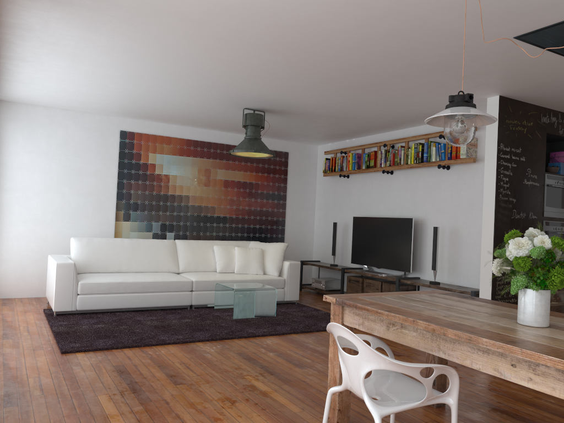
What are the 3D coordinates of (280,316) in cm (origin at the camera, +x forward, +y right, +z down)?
(576, -2, 124)

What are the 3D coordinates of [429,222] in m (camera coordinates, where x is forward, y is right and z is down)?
(6.27, 1.90, 0.14)

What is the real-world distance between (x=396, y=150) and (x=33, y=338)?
4.85 meters

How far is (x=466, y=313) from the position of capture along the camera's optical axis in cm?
245

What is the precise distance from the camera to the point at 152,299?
18.7 feet

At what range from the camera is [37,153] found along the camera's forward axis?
21.0ft

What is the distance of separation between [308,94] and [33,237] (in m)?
4.03

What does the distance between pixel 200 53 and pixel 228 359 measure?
253 cm

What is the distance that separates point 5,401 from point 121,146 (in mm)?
4535

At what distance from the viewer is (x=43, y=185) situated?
21.1 ft

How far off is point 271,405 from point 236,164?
204 inches

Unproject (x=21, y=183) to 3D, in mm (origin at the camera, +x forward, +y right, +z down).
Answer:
(6298, -3356, -359)

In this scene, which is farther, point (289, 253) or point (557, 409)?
point (289, 253)

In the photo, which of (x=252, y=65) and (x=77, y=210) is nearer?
(x=252, y=65)

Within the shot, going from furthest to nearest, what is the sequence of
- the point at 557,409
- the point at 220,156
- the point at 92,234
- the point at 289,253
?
the point at 289,253 → the point at 220,156 → the point at 92,234 → the point at 557,409

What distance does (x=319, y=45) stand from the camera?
3731mm

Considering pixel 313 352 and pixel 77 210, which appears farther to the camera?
pixel 77 210

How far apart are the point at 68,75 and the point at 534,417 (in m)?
4.93

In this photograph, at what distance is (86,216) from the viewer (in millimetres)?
6689

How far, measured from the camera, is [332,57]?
3989 mm

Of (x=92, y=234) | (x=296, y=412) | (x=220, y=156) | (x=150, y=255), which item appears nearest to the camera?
(x=296, y=412)

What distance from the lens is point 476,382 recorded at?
3.71 m

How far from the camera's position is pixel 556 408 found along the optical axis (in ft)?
10.6
